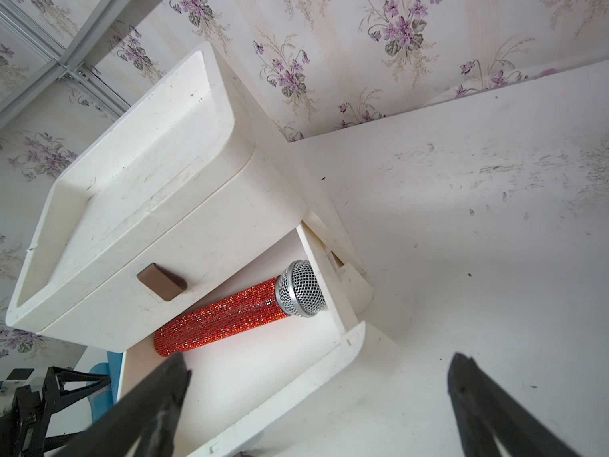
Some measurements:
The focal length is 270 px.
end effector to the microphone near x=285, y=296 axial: 129mm.
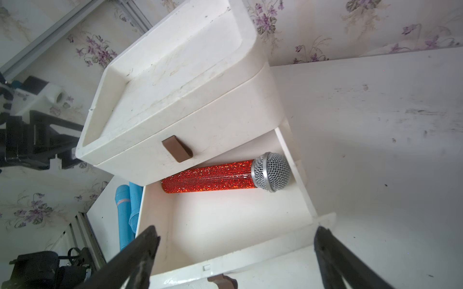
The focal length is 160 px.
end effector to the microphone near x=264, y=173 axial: 108mm.
